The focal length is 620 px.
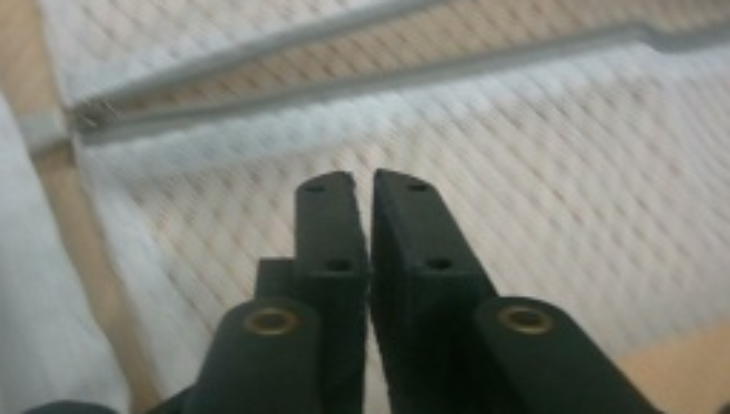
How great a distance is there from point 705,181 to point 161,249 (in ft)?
0.492

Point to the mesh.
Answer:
[600, 144]

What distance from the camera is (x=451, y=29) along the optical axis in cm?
17.6

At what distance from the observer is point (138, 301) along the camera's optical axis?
134mm

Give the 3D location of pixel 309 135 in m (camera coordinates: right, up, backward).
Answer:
(-0.014, 0.018, -0.158)

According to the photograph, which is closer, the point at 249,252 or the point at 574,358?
the point at 574,358

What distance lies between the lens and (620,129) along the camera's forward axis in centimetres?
18.0

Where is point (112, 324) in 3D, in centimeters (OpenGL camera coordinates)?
(-5.5, -2.6, -13.0)

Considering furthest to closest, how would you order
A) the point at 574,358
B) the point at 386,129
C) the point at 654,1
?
the point at 654,1 > the point at 386,129 > the point at 574,358

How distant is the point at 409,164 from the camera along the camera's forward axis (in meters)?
0.164

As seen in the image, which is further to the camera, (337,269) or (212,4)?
(212,4)

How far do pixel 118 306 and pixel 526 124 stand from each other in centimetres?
11.6

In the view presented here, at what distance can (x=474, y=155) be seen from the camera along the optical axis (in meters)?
0.169

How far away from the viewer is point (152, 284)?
137mm

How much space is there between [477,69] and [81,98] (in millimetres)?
104

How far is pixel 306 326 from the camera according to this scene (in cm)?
6.2

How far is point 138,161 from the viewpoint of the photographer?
0.478 ft

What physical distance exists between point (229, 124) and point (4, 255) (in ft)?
0.195
